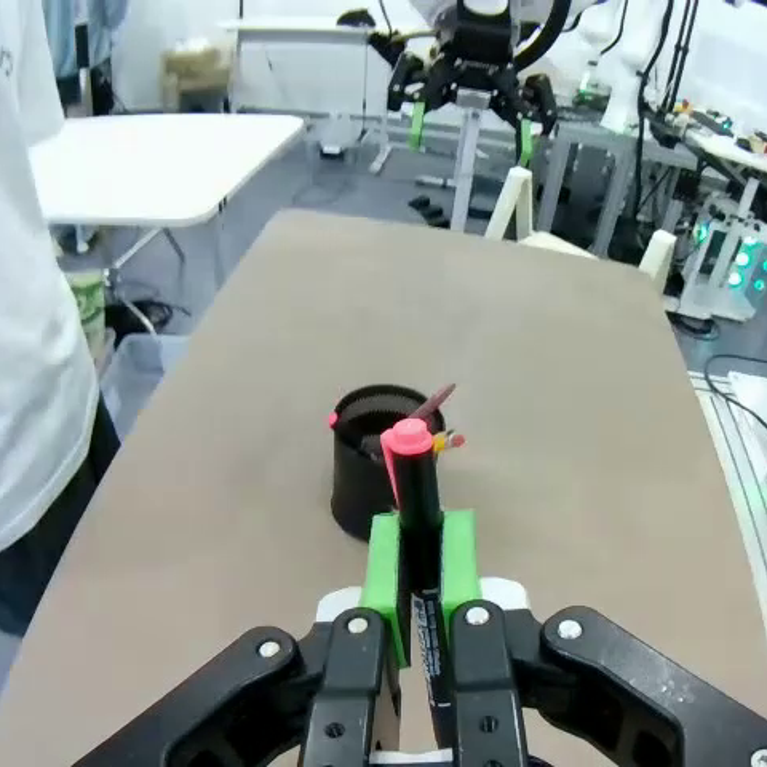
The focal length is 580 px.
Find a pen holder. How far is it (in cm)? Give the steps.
Position in the image: (366, 411)
Endpoints: (342, 526), (384, 385)
Span in pixels = √((384 − 342)² + (526 − 385)²) = 147 px
Physical span ≈ 11.9 cm
Distance = focal length × physical span / span in pixels = 580 × 11.9 / 147 = 47.0 cm
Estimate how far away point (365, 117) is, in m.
3.690
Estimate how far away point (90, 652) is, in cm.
35.1
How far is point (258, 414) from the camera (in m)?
0.552
